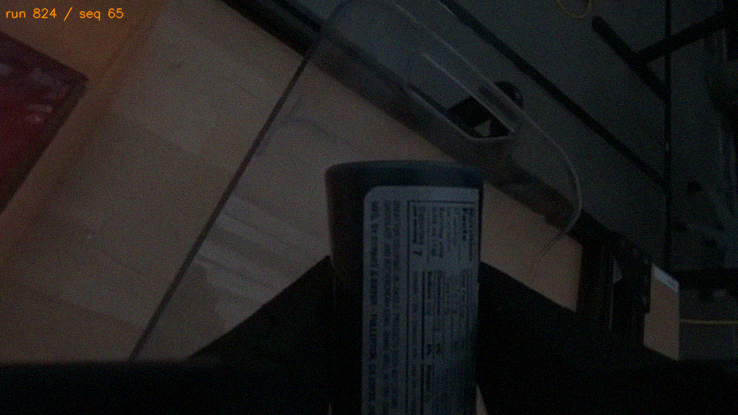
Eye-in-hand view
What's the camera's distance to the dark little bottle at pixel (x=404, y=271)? Roughly 3.0 inches.
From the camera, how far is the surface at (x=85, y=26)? 8.5 inches from the camera.
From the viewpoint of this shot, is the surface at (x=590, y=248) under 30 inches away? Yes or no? yes
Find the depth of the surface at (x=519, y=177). Estimated at 14.4 inches.
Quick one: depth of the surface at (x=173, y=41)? 9.4 inches.
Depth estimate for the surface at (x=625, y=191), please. Estimated at 81.3 inches.
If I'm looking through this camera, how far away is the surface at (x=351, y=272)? Roughly 3.1 inches.
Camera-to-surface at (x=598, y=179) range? I'd say 77.1 inches.
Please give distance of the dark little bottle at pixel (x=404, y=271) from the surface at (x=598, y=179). Somewhere around 85.3 inches.
